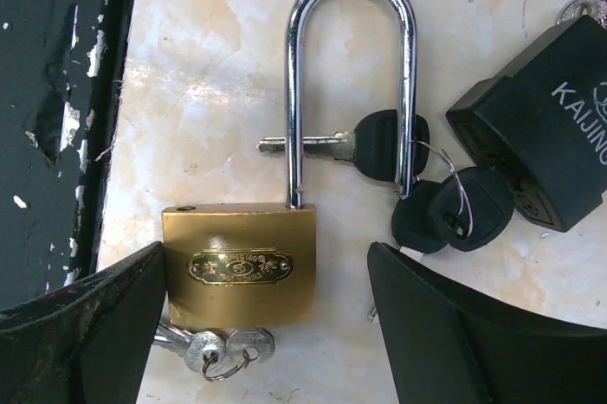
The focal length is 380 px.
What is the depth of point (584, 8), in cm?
13.4
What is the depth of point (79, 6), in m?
0.13
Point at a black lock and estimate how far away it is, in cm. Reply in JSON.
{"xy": [545, 122], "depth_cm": 11.5}
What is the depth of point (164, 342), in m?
0.16
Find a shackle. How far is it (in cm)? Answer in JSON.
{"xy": [408, 45], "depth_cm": 13.2}
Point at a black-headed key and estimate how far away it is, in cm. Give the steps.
Pixel: (485, 185)
Edges: (441, 237), (501, 177)
Size in the image = √((501 − 441)² + (237 − 177)²) = 85 px
Physical size ≈ 2.8 cm
Depth = focal length × physical size ÷ size in the image = 380 × 2.8 ÷ 85 = 12.5 cm
